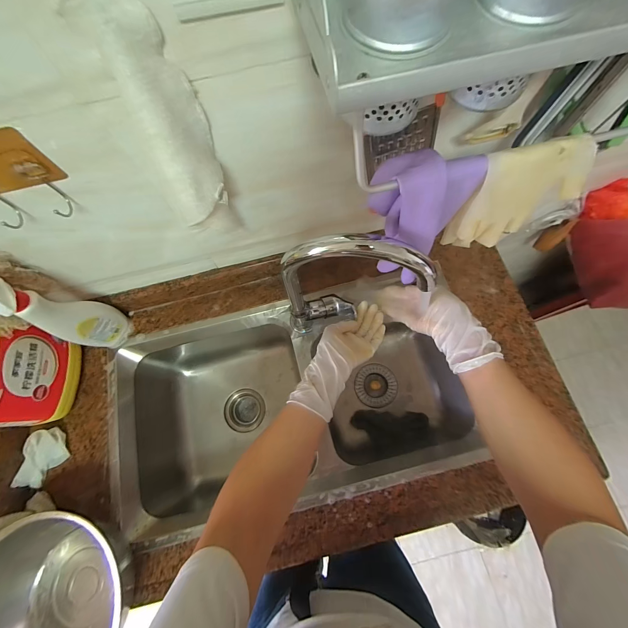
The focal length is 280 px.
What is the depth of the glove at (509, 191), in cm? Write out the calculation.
Endpoints: (443, 232), (597, 145)
Actual span ≈ 18.1 cm
Apparent span = √((597 - 443)² + (232 - 145)²) = 177 px
Depth = focal length × actual span / apparent span = 280 × 18.1 / 177 = 28.6 cm
